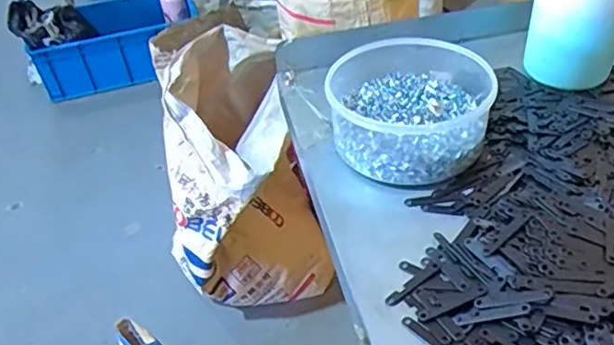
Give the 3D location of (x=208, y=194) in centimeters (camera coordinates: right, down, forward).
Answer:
(-18.2, 4.2, 111.6)

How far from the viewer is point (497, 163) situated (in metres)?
0.53

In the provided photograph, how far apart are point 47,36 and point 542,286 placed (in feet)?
6.95

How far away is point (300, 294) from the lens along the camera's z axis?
1442 mm

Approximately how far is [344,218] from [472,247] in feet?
0.36

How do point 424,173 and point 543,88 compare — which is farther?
point 543,88

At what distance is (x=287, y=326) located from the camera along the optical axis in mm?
1449

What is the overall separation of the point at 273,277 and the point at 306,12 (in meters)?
0.62

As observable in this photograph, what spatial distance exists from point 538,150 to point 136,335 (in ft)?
2.60

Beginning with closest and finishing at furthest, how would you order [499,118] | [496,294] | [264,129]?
[496,294] → [499,118] → [264,129]

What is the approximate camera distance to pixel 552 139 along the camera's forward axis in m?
0.54

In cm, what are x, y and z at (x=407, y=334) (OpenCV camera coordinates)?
(7.0, 11.3, 40.8)

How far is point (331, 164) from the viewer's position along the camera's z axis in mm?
546

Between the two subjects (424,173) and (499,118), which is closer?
(424,173)

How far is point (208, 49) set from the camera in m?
1.20

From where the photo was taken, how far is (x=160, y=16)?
8.161 ft

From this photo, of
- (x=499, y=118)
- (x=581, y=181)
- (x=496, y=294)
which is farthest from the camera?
(x=499, y=118)

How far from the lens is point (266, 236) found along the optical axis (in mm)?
1419

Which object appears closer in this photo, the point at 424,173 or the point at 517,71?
the point at 424,173

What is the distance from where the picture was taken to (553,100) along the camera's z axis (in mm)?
591

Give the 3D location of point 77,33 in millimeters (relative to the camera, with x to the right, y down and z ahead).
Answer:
(-819, -498, 2169)

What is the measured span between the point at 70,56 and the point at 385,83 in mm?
1883

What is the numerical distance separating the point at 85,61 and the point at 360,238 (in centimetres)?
201.3
